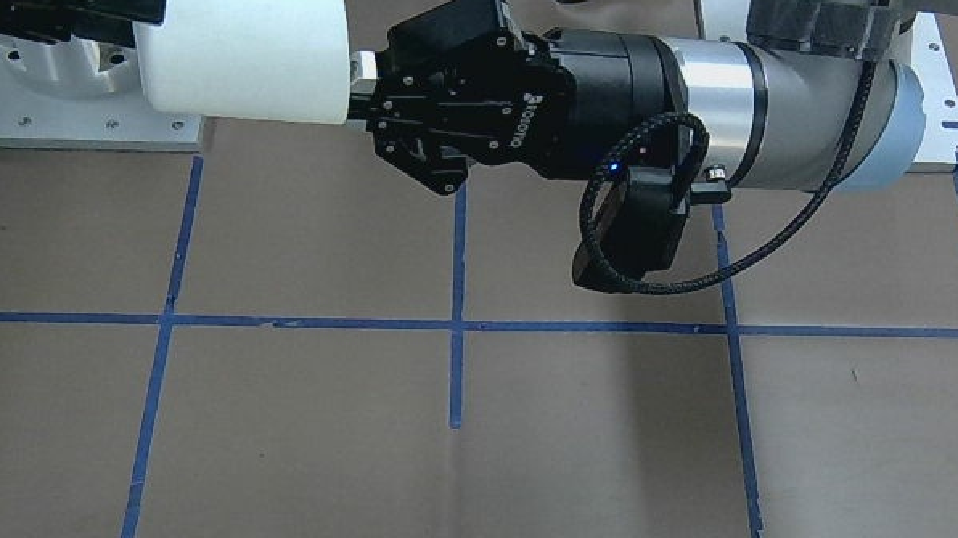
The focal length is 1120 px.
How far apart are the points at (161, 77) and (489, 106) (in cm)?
15.2
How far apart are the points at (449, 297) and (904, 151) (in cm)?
46.9
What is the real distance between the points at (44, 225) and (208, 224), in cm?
14.2
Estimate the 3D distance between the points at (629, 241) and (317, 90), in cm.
16.0
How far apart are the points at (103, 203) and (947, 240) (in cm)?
77.7
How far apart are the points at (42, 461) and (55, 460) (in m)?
0.009
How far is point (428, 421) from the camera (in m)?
0.921
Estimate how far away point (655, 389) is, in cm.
94.6
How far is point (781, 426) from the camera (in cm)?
93.8
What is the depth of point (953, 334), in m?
0.988
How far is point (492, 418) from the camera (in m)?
0.925
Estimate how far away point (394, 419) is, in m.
0.918
